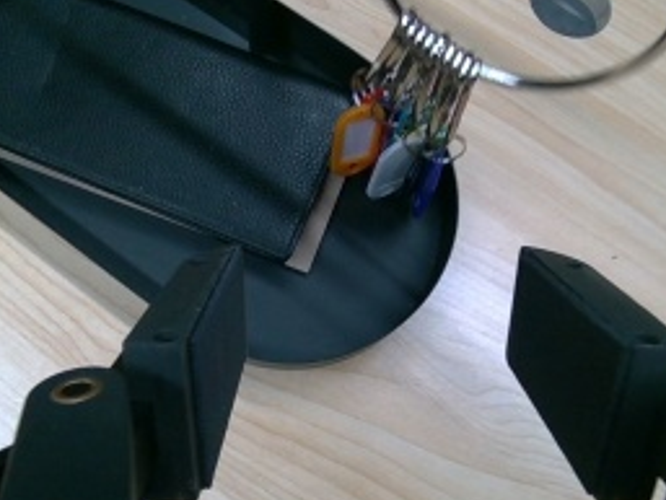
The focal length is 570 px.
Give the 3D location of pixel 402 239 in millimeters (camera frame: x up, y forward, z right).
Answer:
(5, 280, 35)

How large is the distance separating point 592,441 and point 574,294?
0.86 inches

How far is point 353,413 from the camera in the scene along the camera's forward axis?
0.26 m

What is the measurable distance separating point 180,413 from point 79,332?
0.21 m

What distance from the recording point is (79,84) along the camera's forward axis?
0.27 meters

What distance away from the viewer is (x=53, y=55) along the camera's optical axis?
273 millimetres

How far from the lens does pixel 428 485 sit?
248 mm

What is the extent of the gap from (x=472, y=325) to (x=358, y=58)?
141mm

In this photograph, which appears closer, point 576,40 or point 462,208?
point 462,208

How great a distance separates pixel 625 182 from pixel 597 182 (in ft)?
0.05

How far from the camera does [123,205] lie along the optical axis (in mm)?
275

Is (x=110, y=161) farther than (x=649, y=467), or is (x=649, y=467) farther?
(x=110, y=161)

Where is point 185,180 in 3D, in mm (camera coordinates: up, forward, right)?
(32, 259, -68)

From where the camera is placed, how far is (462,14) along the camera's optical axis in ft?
1.07

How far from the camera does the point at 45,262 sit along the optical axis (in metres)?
0.27

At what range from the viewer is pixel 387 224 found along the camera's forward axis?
281mm

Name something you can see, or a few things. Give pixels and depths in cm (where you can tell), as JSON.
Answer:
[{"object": "large metal key ring", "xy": [548, 84]}, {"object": "black leather wallet", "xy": [136, 115], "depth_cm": 26.6}]

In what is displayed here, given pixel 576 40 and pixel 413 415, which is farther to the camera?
pixel 576 40
